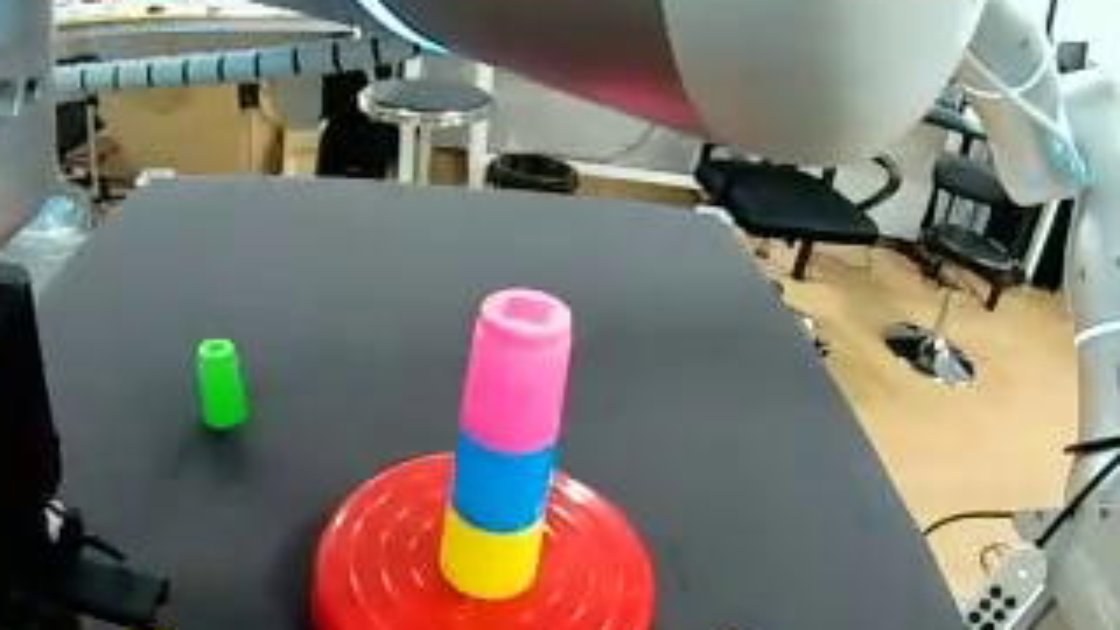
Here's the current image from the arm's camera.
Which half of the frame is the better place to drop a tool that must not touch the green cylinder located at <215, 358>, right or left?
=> right
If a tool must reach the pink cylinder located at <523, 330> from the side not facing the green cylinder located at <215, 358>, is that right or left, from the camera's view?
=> right
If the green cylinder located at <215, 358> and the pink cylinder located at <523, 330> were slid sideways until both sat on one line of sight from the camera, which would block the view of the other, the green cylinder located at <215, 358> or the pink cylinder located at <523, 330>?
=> the pink cylinder
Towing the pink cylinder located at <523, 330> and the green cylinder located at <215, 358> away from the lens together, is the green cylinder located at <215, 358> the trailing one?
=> no
